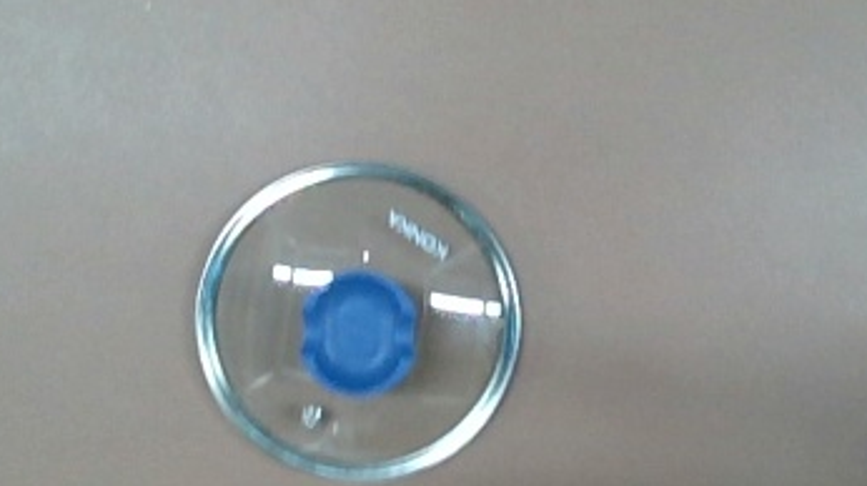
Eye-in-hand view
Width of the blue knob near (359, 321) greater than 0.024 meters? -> yep
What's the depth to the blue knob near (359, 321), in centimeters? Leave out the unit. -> 46.9
